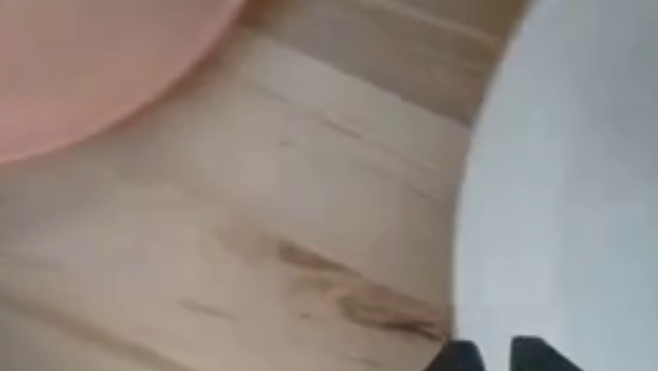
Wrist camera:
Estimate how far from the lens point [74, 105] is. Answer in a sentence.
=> The depth is 209 mm.
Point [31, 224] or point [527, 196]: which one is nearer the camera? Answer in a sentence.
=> Point [527, 196] is closer to the camera.
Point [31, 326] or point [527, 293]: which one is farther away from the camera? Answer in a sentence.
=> Point [31, 326] is further away.
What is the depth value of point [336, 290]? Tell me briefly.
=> Estimated at 210 mm.
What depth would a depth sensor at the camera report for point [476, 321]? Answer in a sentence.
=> Point [476, 321] sits about 198 mm away.
